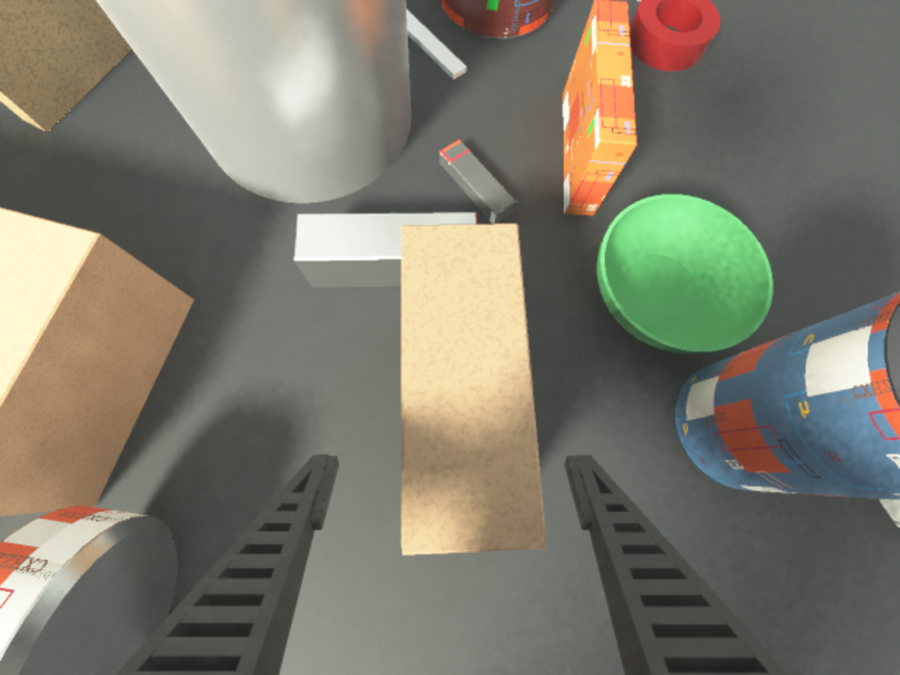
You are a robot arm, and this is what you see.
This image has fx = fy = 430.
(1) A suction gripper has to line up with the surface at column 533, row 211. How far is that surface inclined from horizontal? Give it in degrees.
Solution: 0
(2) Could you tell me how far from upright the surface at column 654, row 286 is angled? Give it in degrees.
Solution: 90
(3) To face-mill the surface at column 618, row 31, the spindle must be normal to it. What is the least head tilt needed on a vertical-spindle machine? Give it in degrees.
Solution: 0
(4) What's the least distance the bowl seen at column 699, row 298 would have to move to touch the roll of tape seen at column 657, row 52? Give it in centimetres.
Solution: 13.1
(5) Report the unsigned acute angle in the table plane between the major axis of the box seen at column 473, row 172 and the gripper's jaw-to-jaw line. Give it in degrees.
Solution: 53
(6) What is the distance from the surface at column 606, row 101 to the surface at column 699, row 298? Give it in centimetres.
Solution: 12.0
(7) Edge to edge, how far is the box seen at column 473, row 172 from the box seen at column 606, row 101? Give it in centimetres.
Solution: 3.1
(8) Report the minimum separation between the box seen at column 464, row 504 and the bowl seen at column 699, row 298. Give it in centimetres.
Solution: 5.3
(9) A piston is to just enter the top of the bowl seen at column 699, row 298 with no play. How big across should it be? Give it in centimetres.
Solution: 8.4
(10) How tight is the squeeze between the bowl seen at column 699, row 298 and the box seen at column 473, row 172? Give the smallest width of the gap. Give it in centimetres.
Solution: 5.6
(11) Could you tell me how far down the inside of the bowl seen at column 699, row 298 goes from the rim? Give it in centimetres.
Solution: 3.0
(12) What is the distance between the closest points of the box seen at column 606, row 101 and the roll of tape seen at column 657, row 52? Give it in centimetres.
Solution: 5.2
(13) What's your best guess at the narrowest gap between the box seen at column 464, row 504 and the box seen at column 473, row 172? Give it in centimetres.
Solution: 5.3
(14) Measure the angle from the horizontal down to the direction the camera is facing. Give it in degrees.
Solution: 73
